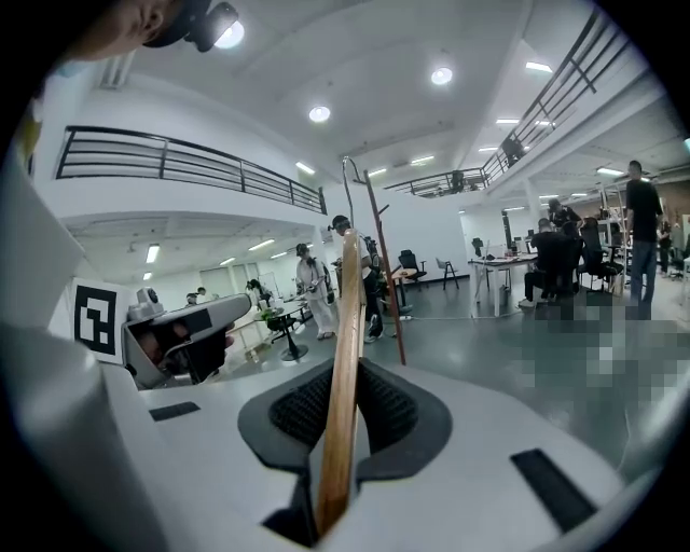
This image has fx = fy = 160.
Question: How far back from the spot at pixel [263, 231] is the spot at pixel [361, 142] along the optical axis? No need to be exact. Reply in plain English.
Answer: The range offset of the spot at pixel [361, 142] beyond the spot at pixel [263, 231] is 1.4 metres.

Question: I wonder if the spot at pixel [426, 182] is further away from the camera than the spot at pixel [273, 160]. Write 1 for yes and 0 for no.
Answer: 1

Question: How much distance separates the camera from the spot at pixel [486, 288]? No need to be exact. Reply in plain English.
Answer: Relative to the camera, the spot at pixel [486, 288] sits at a depth of 3.2 metres.

Question: What is the true 3D distance from the spot at pixel [486, 346] to the spot at pixel [263, 231]? No need to be exact. Reply in plain English.
Answer: The real-world distance between the spot at pixel [486, 346] and the spot at pixel [263, 231] is approximately 5.4 metres.

